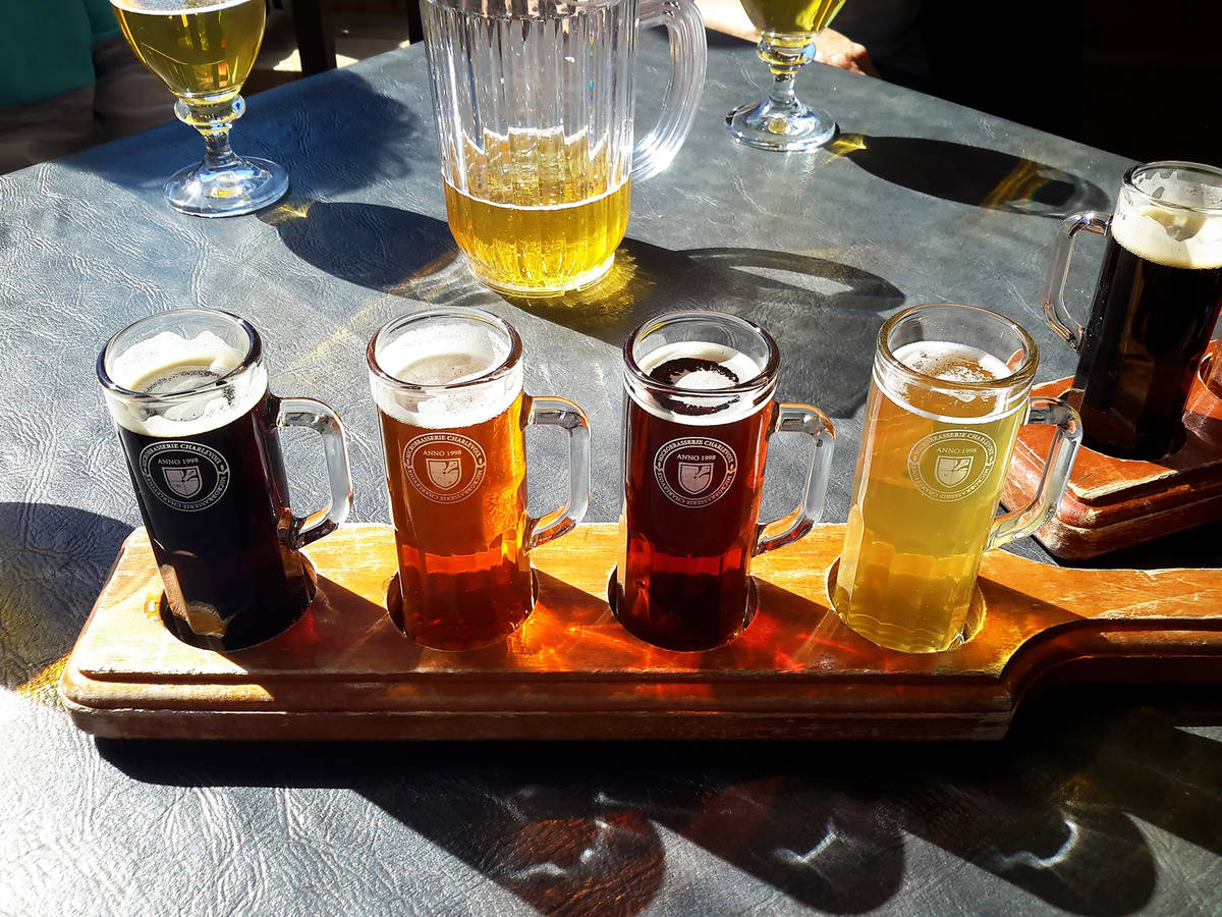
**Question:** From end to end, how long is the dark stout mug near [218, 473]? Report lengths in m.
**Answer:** about 0.108 meters

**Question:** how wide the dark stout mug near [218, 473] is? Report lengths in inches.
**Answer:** about 2.7 inches

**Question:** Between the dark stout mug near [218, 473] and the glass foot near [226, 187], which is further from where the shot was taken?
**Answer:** the glass foot

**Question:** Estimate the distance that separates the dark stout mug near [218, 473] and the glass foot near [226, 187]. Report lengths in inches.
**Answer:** about 14.7 inches

